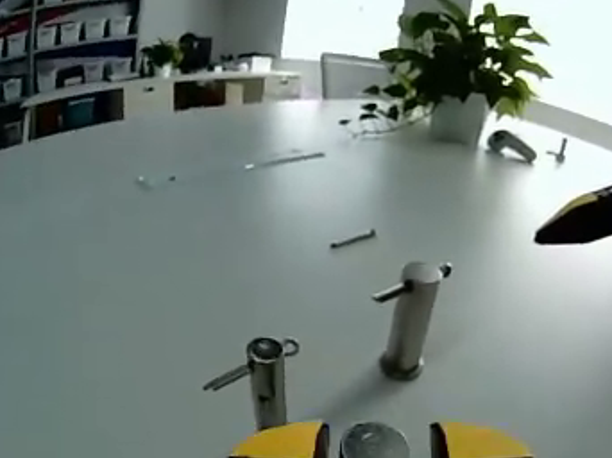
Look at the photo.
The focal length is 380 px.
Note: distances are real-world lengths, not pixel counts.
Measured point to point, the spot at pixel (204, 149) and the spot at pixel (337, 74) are 1.23 m apart.
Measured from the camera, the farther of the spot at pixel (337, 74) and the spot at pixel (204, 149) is the spot at pixel (337, 74).
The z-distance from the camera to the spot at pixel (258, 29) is 4.33 m.
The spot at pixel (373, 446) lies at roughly 0.09 m from the camera.
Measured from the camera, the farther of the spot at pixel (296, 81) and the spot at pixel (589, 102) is the spot at pixel (296, 81).
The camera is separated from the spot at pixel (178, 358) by 0.20 m.
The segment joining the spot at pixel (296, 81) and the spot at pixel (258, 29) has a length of 1.77 m.
